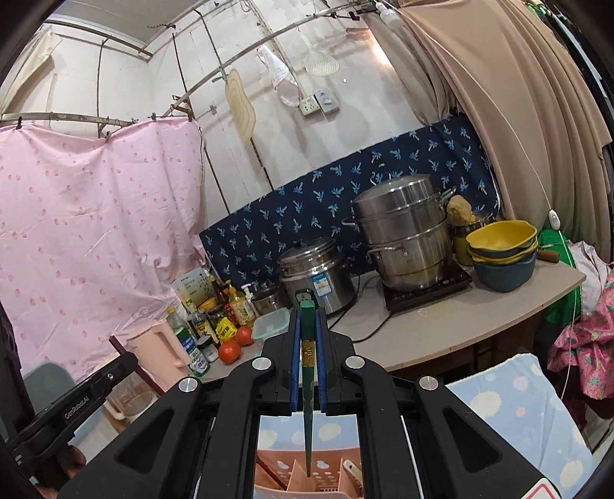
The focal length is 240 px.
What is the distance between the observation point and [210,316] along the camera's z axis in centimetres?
94.5

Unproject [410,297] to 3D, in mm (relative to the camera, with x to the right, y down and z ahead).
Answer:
(298, 117, 649)

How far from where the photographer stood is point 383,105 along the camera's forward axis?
3.031 feet

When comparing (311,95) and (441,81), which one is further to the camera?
(311,95)

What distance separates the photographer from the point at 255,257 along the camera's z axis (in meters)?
1.17

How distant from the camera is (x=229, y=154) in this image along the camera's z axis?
1139mm

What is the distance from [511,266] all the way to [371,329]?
43.5 centimetres

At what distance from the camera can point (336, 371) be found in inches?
2.84

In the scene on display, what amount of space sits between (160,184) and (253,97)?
2.134ft

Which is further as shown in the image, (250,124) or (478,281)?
(250,124)

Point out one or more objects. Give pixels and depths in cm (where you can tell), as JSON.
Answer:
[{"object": "green chopstick", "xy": [307, 319], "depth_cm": 10.8}, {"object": "light blue spotted cloth", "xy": [514, 415]}, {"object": "white utensil", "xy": [351, 470]}]

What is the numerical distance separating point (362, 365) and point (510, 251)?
59.8 centimetres

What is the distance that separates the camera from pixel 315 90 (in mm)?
962

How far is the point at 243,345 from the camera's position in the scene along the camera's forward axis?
851 millimetres

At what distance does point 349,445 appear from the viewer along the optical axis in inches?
12.78

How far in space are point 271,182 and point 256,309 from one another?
2.043 ft

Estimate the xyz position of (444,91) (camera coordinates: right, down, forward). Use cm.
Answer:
(58.7, -71.7, 71.2)

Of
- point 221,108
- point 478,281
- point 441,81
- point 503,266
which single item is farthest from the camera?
point 221,108
